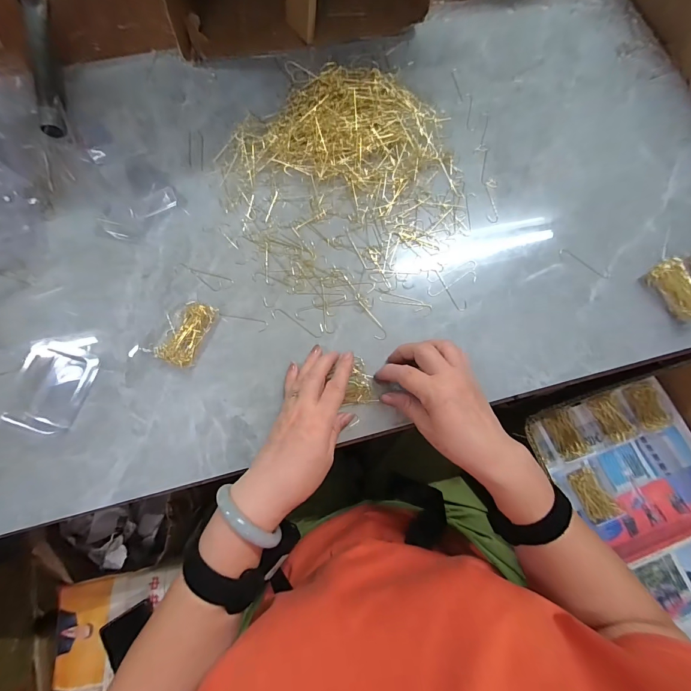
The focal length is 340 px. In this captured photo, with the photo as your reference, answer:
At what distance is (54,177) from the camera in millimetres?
439

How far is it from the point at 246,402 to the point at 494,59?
598 millimetres

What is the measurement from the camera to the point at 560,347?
1.266ft

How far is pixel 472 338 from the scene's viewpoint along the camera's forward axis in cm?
39.0

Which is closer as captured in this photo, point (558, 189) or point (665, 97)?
point (558, 189)

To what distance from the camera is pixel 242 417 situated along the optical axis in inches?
14.35

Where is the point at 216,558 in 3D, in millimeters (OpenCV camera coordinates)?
(-104, 171, 279)

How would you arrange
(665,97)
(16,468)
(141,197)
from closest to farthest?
(16,468), (141,197), (665,97)

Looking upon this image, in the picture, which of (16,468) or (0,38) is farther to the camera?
(0,38)

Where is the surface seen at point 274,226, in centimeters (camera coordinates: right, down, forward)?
(-8.8, -14.8, 42.3)

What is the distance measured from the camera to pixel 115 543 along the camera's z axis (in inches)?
22.65

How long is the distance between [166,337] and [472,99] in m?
0.52

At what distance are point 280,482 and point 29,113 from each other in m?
0.57

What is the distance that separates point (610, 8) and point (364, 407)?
75.8 cm

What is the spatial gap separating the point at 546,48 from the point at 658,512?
728 millimetres

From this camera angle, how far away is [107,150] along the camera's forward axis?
0.45 meters

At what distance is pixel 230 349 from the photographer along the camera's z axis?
38.2cm

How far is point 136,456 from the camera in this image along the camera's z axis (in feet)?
1.17

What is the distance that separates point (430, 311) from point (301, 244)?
17.5 cm

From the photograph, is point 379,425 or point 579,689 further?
point 379,425

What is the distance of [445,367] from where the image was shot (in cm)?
32.7

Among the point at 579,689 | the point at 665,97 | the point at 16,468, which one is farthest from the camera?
the point at 665,97

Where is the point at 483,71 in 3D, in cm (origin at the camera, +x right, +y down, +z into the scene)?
(20.3, -40.1, 49.0)
